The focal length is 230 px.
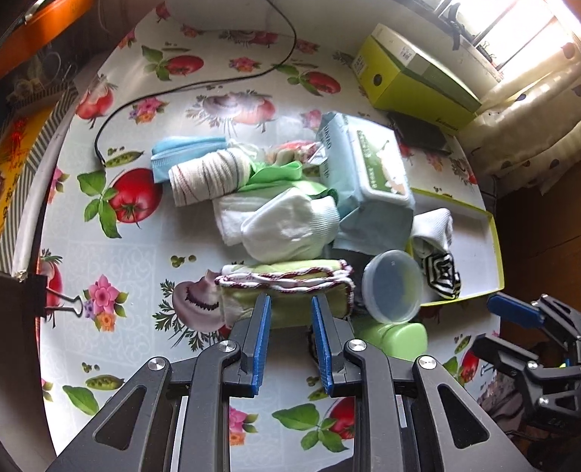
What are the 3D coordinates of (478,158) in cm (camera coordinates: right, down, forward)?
(52.9, -22.2, 46.9)

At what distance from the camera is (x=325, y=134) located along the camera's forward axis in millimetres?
259

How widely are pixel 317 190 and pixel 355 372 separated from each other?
187mm

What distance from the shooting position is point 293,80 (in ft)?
1.087

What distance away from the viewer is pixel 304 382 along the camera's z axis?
20.5 cm

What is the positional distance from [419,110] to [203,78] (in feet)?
1.321

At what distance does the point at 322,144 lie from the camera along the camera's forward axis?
263mm

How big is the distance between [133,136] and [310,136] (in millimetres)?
236

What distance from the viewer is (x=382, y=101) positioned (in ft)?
1.158

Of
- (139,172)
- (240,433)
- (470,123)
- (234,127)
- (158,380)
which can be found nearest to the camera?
(158,380)

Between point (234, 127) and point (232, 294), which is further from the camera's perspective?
point (234, 127)

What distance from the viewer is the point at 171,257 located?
20.7cm

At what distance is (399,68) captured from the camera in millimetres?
280

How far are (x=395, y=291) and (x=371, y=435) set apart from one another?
0.176 m

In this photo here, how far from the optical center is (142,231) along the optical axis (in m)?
0.205

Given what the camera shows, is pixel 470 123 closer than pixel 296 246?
No

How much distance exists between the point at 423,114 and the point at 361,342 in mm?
488

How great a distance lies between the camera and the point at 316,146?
9.19 inches

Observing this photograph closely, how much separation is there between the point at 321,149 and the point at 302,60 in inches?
11.16

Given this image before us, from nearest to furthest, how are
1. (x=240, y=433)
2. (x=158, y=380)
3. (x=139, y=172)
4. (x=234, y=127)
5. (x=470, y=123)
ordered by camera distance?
(x=158, y=380)
(x=240, y=433)
(x=139, y=172)
(x=234, y=127)
(x=470, y=123)

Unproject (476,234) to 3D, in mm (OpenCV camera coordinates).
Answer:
(362, -6, 347)

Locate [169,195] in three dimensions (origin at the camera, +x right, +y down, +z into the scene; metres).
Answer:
(-0.130, -0.044, 0.224)

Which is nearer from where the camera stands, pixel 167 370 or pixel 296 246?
pixel 167 370
